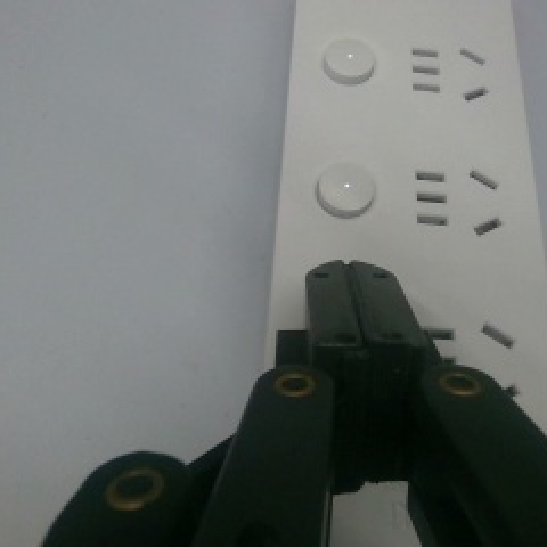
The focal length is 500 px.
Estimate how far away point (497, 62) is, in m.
0.139
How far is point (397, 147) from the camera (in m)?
0.126
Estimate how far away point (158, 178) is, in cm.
15.7
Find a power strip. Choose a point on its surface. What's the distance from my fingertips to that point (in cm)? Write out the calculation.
Where the fingertips would meet: at (329, 311), depth ≈ 11.2 cm
Power strip: at (406, 194), depth ≈ 12.1 cm
Forward = object depth − fingertip depth = 12.1 − 11.2 = 0.9 cm
Right of the fingertips ≈ 2.0 cm
Down from the fingertips ≈ -2.8 cm
Straight-line distance = √(forward² + right² + down²) = √(0.9² + 2.0² + (-2.8)²) = 3.6 cm
